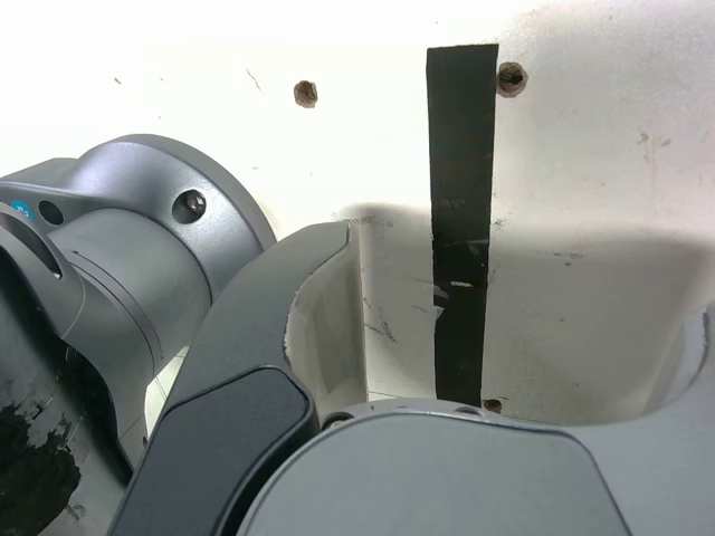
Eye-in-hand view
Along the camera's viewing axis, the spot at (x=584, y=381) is 0.173m out.
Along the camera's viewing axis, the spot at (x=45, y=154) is 0.199m out.
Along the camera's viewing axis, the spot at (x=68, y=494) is 0.123m out.
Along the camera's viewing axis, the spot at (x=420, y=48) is 0.128m out.
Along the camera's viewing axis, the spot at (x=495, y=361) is 0.182m out.
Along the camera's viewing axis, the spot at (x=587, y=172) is 0.132m out.
